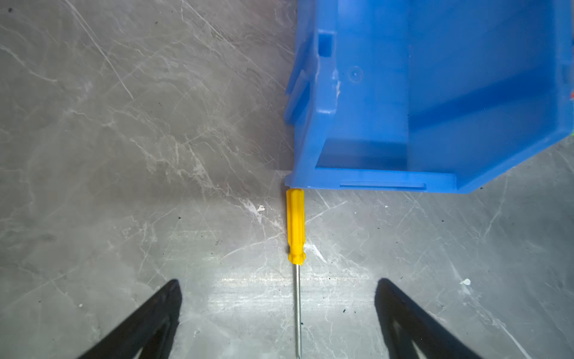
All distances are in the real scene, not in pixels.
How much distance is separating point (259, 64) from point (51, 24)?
0.195 meters

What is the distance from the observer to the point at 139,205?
19.3cm

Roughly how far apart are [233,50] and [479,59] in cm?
21.5

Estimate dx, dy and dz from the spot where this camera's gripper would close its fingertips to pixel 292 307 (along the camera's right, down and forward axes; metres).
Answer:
(0.012, 0.076, 0.113)

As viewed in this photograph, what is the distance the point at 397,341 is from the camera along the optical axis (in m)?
0.082

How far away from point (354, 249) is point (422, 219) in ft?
0.284

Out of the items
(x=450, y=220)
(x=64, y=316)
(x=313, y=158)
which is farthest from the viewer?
(x=450, y=220)

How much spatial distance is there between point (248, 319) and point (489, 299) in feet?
0.920

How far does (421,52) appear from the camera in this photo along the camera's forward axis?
21.6 centimetres

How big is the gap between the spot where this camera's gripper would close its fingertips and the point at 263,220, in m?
0.114

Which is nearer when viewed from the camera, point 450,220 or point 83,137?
point 83,137

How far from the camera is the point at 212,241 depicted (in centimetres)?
20.0

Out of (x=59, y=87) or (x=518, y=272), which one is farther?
(x=518, y=272)

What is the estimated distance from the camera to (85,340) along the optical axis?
0.602ft

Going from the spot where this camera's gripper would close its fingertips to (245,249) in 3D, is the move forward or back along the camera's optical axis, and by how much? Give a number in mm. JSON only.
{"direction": "forward", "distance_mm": 110}

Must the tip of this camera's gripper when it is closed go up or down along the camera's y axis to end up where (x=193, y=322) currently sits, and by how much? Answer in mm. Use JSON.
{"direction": "down", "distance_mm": 82}

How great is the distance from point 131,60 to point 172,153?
0.304 feet

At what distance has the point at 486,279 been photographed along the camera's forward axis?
0.777ft

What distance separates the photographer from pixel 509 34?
0.464ft

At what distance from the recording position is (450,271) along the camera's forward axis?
0.231m

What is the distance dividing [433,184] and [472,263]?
0.149m

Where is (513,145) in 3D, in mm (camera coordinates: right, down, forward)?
(153, -19, 132)

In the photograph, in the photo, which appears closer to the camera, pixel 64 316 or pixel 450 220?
pixel 64 316

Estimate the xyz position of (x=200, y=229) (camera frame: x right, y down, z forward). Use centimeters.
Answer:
(-8.0, 5.0, 19.9)

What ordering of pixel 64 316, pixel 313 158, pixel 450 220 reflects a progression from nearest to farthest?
1. pixel 313 158
2. pixel 64 316
3. pixel 450 220

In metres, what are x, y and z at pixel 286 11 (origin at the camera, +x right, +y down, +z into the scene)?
(0.006, -0.164, 0.214)

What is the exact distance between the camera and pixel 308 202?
21.3cm
